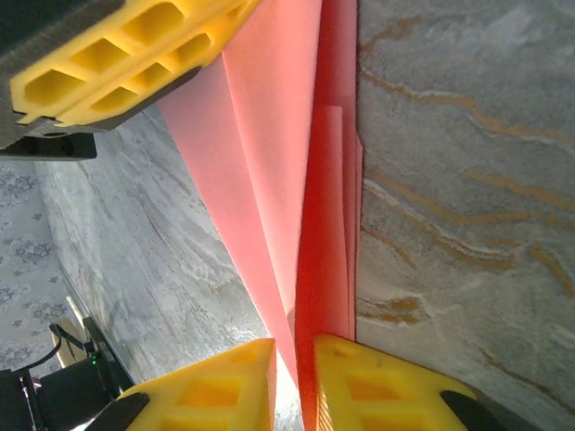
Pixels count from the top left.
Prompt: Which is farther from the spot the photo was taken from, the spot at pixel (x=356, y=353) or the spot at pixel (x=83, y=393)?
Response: The spot at pixel (x=83, y=393) sits farther back.

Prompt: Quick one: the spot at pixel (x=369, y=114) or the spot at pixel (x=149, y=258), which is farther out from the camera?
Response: The spot at pixel (x=149, y=258) lies farther out.

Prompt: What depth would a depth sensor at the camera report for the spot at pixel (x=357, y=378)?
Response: 0.071 m from the camera.

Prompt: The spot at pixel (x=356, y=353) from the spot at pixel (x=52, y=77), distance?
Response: Just about 0.083 m.

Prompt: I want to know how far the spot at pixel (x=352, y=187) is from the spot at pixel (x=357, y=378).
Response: 0.038 m or so.

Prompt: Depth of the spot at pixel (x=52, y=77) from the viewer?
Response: The spot at pixel (x=52, y=77) sits about 0.069 m away.

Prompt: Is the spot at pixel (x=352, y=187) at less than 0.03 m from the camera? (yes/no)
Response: No

